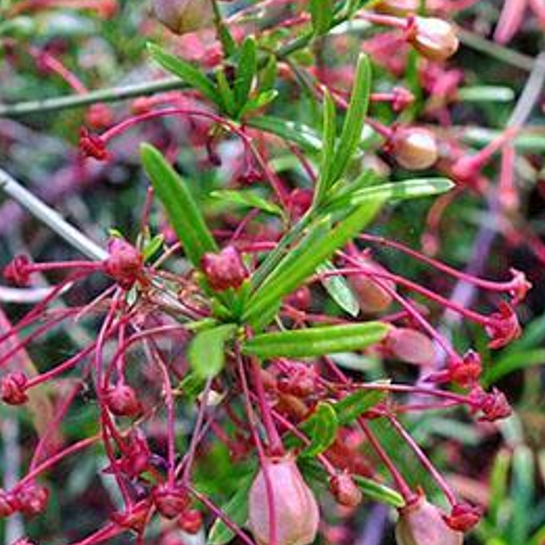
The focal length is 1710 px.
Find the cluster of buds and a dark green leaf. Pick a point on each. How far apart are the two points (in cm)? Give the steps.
Cluster of buds: at (230, 412), depth ~ 18.4 cm
Dark green leaf: at (316, 341), depth ~ 16.3 cm
Gap across the image ~ 1.0 cm
Depth gap = 18.4 - 16.3 = 2.1 cm
Total distance = sqrt(gap across the image**2 + depth gap**2) = sqrt(1.0**2 + 2.1**2) = 2.3 cm
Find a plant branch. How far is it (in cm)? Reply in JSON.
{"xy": [17, 188], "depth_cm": 18.6}
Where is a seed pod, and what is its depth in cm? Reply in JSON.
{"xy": [282, 508], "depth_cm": 17.0}
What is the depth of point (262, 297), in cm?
16.5
